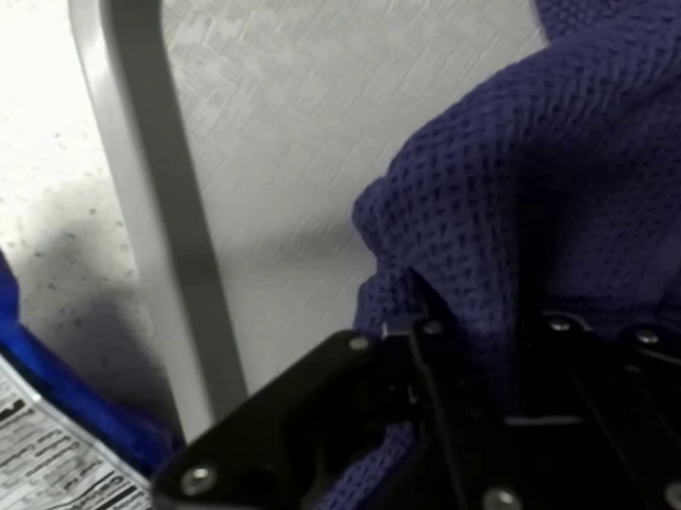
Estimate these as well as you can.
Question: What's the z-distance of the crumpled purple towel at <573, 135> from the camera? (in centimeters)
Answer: Maybe 13.9 cm.

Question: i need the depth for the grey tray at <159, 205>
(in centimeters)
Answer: Somewhere near 16.5 cm.

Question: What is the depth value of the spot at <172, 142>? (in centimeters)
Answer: Somewhere near 16.8 cm.

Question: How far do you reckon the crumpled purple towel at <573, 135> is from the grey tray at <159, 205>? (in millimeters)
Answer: Roughly 125 mm.

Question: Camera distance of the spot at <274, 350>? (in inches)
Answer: Estimated at 7.5 in.

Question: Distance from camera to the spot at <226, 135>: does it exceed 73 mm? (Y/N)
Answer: Y

